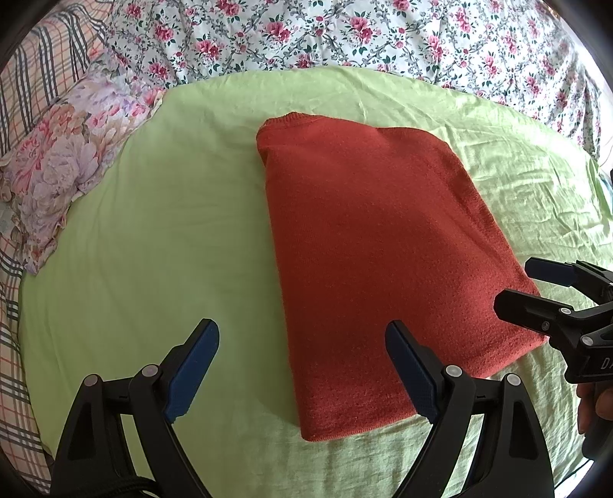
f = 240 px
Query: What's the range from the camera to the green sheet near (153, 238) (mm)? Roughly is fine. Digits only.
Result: 236
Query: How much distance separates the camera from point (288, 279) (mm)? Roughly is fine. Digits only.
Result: 166
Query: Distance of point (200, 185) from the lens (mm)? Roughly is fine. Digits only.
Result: 264
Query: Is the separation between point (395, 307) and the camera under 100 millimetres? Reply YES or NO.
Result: NO.
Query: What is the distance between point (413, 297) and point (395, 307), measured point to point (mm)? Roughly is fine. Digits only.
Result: 16
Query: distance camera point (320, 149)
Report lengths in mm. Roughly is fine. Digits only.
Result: 230
